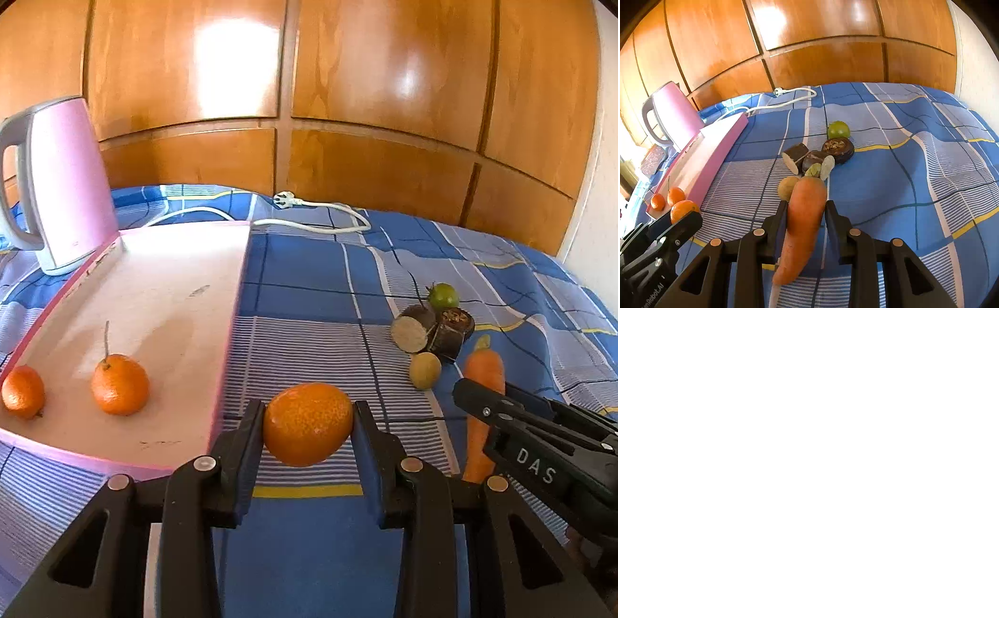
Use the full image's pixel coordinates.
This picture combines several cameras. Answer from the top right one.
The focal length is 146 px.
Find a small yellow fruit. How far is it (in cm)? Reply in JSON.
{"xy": [787, 187], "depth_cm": 15.2}
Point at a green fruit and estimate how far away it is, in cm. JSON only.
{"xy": [838, 129], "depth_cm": 20.0}
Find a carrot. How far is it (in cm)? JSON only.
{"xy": [804, 220], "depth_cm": 9.9}
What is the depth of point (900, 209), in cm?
11.0
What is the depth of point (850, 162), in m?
0.18
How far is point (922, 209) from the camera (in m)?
0.10
